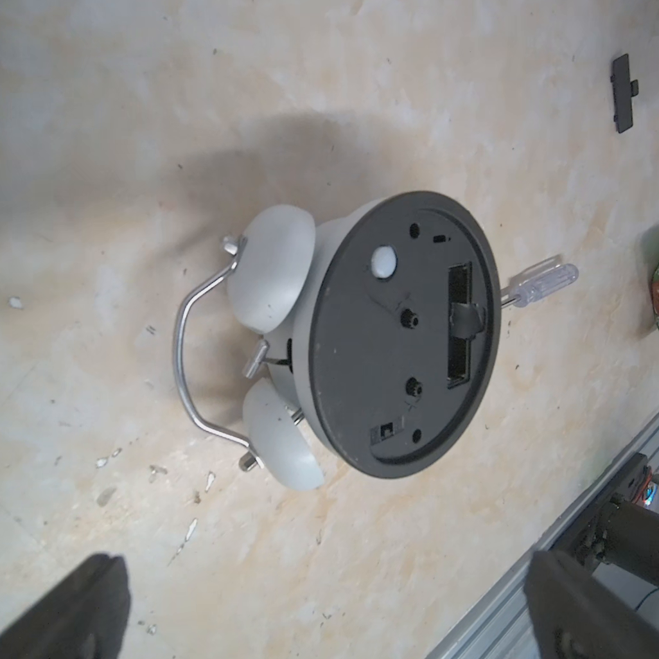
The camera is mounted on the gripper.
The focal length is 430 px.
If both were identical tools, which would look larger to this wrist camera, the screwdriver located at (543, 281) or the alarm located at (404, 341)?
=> The alarm.
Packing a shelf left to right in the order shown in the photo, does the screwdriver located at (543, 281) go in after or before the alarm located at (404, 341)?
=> After.
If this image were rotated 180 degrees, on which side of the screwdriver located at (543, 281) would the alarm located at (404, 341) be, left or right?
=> Right.
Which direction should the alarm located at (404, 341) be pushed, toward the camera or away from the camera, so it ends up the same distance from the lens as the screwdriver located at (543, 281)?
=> Away from the camera.
